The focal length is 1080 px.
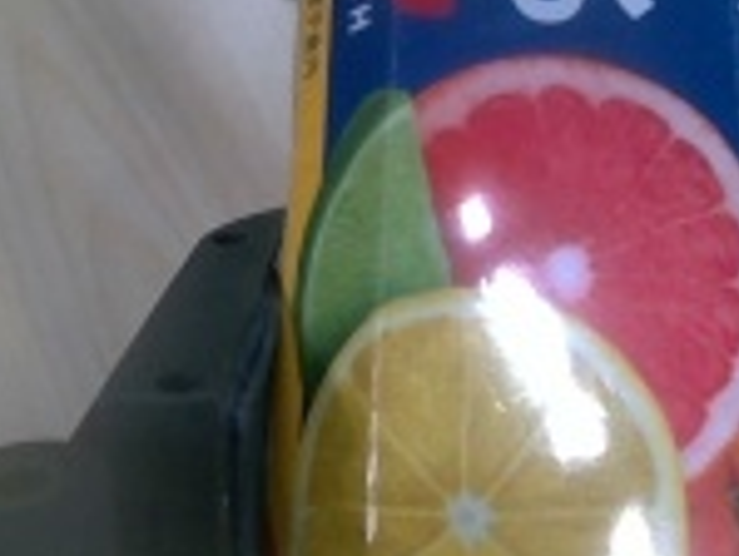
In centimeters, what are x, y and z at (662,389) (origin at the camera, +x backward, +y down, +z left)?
(-6.5, 0.7, -1.8)

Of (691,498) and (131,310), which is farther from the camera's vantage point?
(131,310)

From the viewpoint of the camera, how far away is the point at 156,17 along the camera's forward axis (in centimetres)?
22.9

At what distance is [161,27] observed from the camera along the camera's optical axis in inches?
8.98

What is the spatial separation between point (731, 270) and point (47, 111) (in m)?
0.185

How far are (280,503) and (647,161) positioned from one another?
0.032 metres

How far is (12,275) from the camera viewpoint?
217mm

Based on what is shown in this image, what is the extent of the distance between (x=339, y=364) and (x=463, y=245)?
1.1cm

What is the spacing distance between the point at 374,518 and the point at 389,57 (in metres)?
0.029

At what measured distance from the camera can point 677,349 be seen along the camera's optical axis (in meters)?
0.065

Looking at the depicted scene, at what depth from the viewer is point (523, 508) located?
64 mm

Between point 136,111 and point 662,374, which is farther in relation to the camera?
point 136,111

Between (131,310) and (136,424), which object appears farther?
(131,310)

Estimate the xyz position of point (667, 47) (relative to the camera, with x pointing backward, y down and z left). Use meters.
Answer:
(-0.068, -0.015, -0.019)

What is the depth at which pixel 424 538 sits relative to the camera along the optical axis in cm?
6.4

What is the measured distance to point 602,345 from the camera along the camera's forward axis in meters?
0.065

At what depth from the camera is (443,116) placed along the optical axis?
67 millimetres

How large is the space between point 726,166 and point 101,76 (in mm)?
181

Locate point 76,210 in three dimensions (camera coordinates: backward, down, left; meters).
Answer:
(-0.219, -0.014, 0.057)

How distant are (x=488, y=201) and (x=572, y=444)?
0.016 m

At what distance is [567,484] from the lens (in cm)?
6.4
